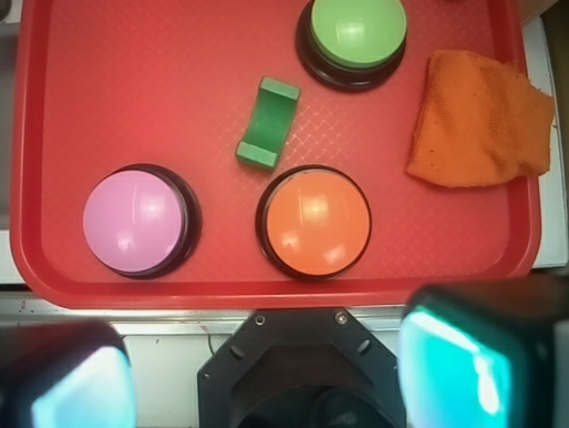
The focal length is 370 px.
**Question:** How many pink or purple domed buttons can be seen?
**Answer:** Just one.

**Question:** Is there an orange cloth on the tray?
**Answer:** Yes, there is.

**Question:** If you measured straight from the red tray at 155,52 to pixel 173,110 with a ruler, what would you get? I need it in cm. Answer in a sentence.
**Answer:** The red tray at 155,52 and pixel 173,110 sit about 5.0 cm from each other.

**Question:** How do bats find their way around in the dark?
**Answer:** Many bats use echolocation, making high-pitched calls and listening for the echoes.

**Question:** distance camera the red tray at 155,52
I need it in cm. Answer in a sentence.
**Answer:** The camera sees the red tray at 155,52 at a depth of 28.2 cm.

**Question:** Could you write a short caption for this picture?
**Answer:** Colourful round buttons, a green curved block and a folded cloth sit on a tray beneath a robot gripper.

